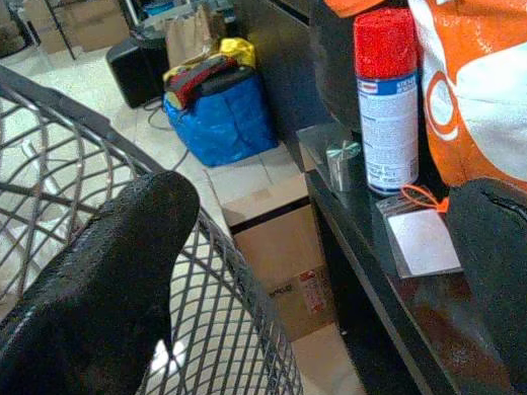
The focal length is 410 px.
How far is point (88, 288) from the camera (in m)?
0.062
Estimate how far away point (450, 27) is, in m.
0.307
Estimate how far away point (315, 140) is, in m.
0.600
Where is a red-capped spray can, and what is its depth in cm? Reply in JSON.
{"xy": [389, 103], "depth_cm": 38.2}
